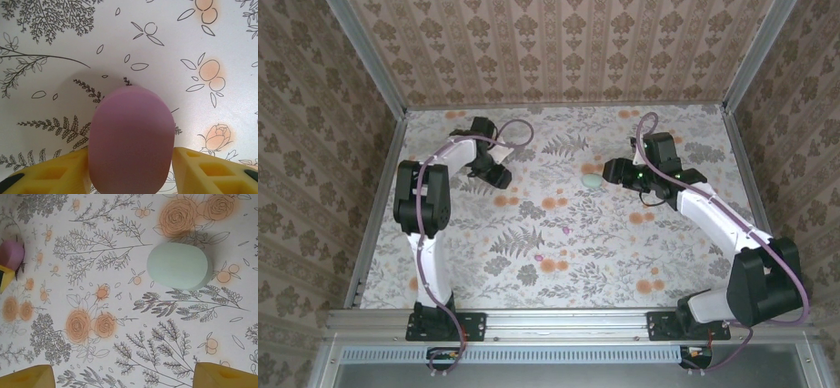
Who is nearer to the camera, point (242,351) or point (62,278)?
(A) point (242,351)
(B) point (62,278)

(A) point (242,351)

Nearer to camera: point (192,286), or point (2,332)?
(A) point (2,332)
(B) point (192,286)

(B) point (192,286)

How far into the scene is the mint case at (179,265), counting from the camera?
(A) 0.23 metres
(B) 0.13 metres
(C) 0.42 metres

(A) 0.23 metres

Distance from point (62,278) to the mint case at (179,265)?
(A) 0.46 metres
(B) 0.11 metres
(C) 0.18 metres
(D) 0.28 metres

(C) 0.18 metres

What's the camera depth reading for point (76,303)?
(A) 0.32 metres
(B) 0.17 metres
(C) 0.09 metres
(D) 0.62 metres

(A) 0.32 metres

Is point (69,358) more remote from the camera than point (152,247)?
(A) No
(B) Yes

(B) Yes

